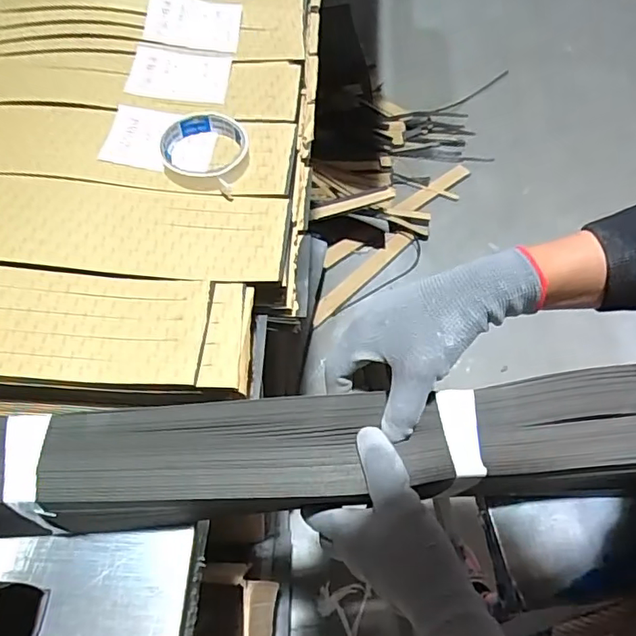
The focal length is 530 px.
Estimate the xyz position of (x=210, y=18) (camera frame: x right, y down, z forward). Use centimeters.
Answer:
(-12.2, -33.9, 62.9)

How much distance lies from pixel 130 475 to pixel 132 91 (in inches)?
16.17

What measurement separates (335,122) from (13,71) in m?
1.133

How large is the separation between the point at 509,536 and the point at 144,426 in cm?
30.6

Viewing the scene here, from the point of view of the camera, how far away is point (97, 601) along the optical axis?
15.40 inches

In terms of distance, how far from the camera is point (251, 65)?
0.608 meters

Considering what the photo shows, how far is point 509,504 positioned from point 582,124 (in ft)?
5.739

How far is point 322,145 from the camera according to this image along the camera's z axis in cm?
153.8

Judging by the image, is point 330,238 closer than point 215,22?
No

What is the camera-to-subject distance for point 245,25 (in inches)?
25.11

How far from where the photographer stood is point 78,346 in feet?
1.394

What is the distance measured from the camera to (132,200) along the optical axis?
50.2 centimetres

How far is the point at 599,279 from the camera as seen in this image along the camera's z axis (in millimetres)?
336

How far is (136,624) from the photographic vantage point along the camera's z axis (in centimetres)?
38.6

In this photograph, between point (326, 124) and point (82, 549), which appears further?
point (326, 124)

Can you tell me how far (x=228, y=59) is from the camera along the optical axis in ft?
2.002

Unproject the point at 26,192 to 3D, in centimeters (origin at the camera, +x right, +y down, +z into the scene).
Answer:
(-26.4, -11.2, 49.7)

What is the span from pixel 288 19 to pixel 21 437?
0.546 metres

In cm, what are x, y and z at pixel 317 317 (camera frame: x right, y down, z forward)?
(-0.1, 0.0, 145.0)

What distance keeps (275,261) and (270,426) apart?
0.526 feet

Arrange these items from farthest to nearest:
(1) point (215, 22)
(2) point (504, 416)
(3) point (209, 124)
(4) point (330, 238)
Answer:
(4) point (330, 238) > (1) point (215, 22) > (3) point (209, 124) > (2) point (504, 416)

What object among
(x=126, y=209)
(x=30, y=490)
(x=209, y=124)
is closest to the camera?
(x=30, y=490)

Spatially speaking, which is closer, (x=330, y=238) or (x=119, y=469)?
(x=119, y=469)
